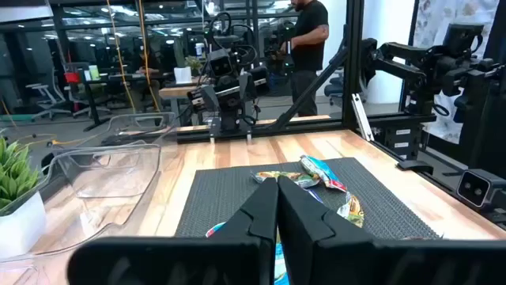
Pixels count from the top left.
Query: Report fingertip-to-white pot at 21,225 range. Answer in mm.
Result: 409
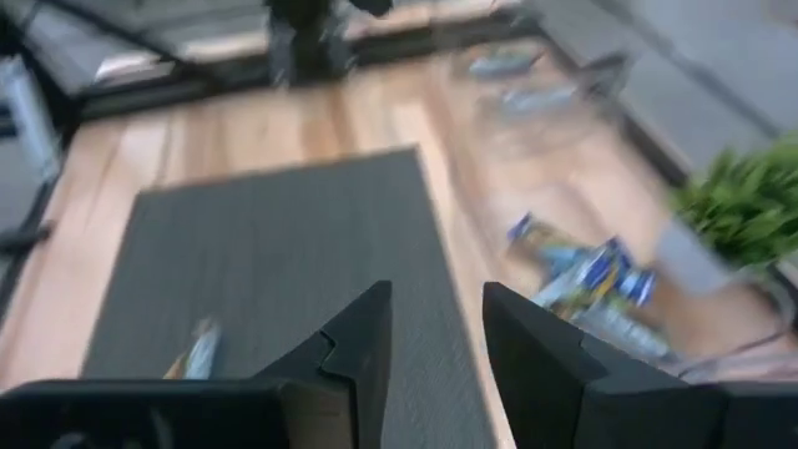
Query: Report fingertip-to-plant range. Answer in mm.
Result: 305
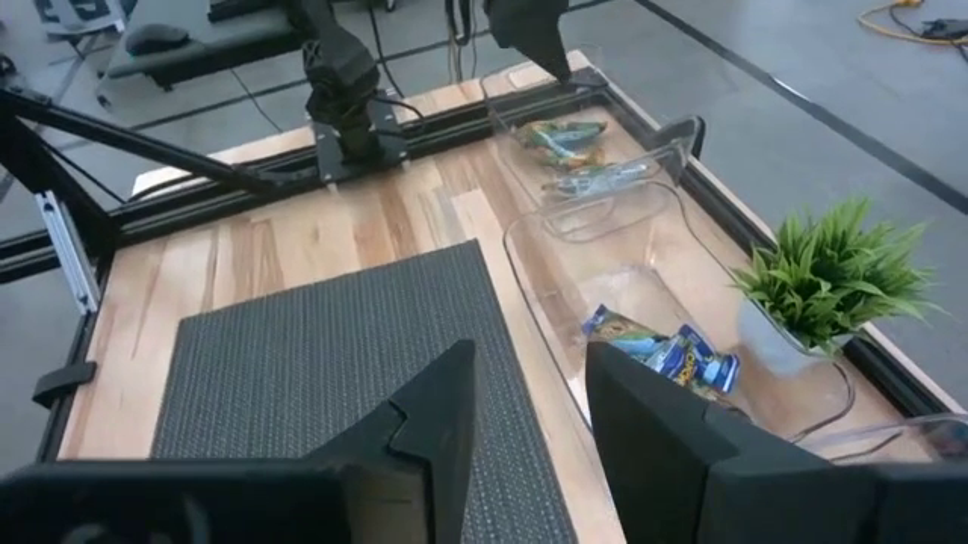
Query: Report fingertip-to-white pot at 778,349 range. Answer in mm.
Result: 369
